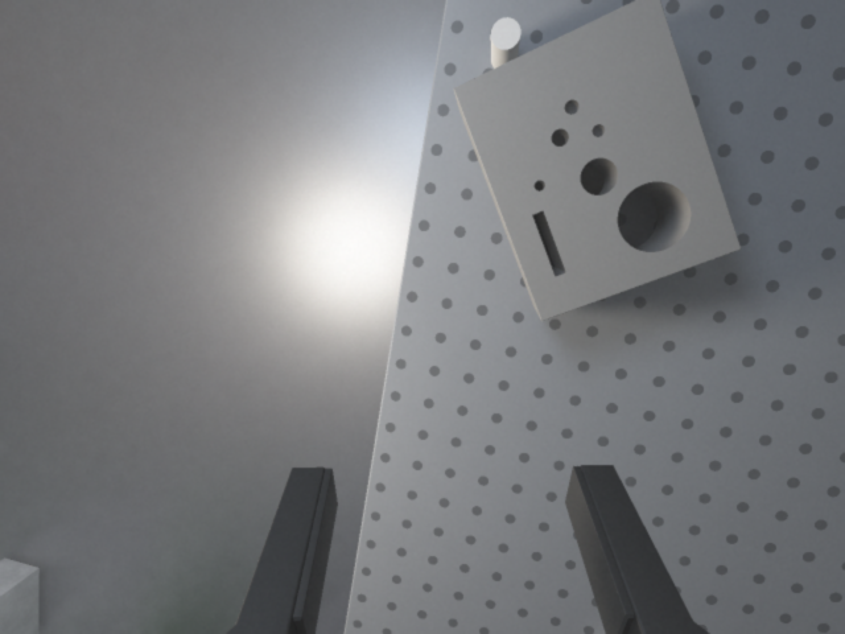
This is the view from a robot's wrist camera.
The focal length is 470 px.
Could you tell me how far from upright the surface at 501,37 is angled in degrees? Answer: approx. 89°
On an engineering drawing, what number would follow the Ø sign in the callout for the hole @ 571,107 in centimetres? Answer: approx. 1 centimeter
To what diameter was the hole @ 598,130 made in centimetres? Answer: approx. 1 centimeter
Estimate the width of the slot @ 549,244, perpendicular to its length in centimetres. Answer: approx. 1 centimeter
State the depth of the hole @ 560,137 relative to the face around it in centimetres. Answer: approx. 2 centimeters
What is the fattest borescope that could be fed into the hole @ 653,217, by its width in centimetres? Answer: approx. 5 centimeters
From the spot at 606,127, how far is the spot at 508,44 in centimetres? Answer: approx. 10 centimeters
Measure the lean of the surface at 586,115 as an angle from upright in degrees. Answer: approx. 90°
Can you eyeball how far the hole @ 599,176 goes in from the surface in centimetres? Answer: approx. 5 centimeters
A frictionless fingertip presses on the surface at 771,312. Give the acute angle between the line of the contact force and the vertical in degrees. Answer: approx. 0°
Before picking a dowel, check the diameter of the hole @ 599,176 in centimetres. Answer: approx. 3 centimeters
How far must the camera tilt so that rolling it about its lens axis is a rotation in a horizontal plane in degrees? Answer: approx. 13°
